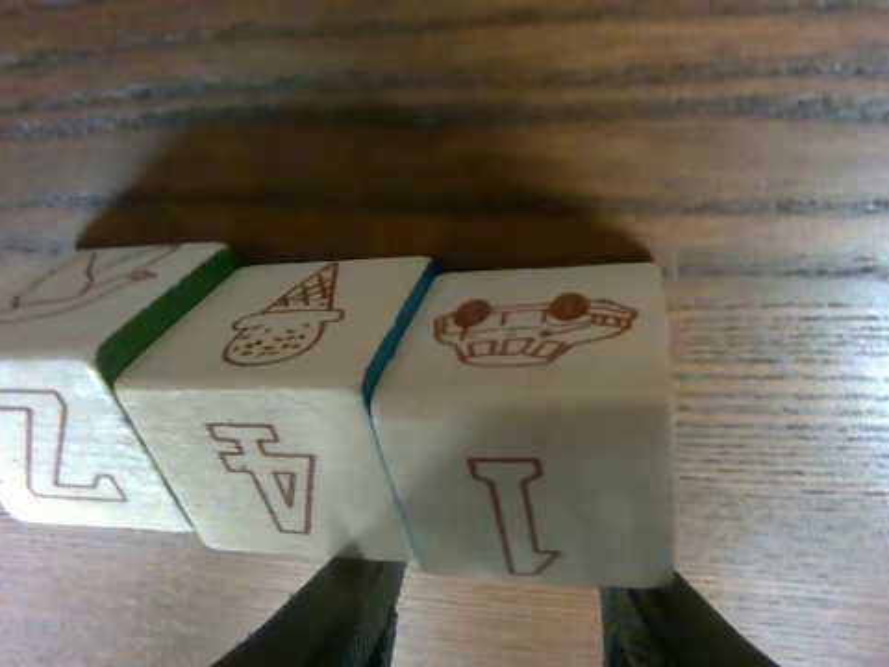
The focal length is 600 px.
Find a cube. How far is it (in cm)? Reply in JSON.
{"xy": [17, 364], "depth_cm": 6.8}
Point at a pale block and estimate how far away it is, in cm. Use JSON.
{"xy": [525, 397], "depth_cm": 5.9}
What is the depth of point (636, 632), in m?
0.07
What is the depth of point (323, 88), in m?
0.07
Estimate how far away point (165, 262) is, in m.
0.09
